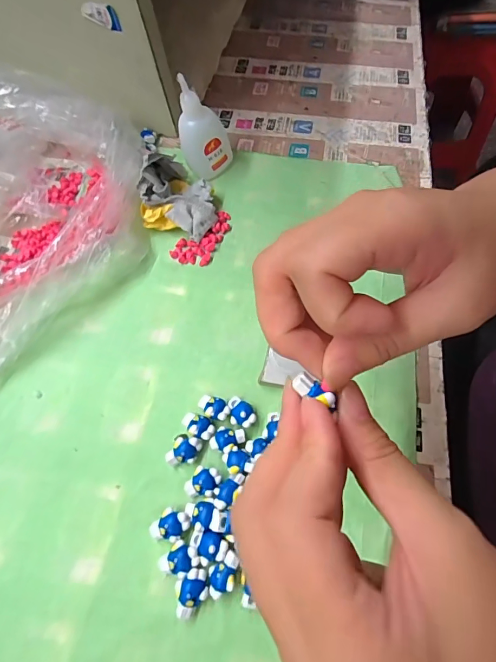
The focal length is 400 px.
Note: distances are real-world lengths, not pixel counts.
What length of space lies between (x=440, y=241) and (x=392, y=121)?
1.054ft

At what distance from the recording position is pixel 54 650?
25.0 centimetres

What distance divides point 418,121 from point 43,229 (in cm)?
37.3

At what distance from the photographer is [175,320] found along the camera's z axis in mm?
315

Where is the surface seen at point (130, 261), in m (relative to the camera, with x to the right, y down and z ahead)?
(-0.093, -0.060, 0.325)

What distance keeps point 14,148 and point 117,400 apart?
0.842 feet

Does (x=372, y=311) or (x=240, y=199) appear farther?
(x=240, y=199)

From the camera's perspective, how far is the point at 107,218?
33.4 centimetres

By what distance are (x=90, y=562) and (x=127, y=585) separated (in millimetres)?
25

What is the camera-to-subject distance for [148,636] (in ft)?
0.81

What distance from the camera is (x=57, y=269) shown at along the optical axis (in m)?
0.30

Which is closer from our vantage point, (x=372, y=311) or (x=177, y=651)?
(x=372, y=311)

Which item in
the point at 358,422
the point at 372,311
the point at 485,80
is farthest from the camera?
the point at 485,80

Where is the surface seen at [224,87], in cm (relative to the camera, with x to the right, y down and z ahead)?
(-2.7, -27.8, 41.3)

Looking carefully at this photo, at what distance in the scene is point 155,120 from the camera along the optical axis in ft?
1.23

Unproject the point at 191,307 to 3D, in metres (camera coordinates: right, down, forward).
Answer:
(-0.043, -0.023, 0.318)

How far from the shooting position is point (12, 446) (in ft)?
0.96

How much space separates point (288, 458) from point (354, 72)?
437mm

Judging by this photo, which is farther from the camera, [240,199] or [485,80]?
[485,80]

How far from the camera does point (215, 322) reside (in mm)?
311

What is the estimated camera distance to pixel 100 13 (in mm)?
285

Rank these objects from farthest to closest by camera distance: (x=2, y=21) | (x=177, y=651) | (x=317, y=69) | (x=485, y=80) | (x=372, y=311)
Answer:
1. (x=485, y=80)
2. (x=317, y=69)
3. (x=2, y=21)
4. (x=177, y=651)
5. (x=372, y=311)

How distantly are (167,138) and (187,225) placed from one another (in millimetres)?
130
